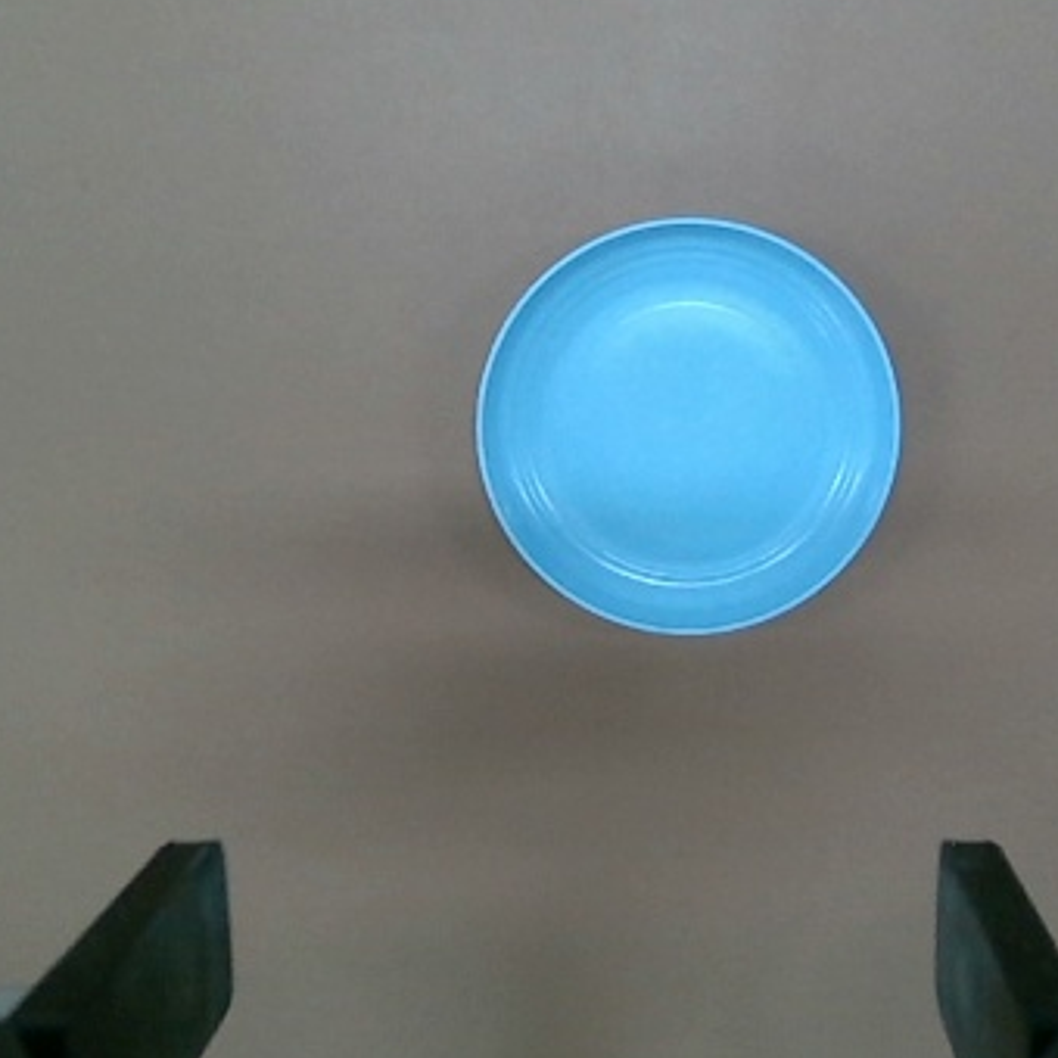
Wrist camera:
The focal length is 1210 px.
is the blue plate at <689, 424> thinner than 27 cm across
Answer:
Yes
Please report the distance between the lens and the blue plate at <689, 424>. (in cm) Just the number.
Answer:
58.2
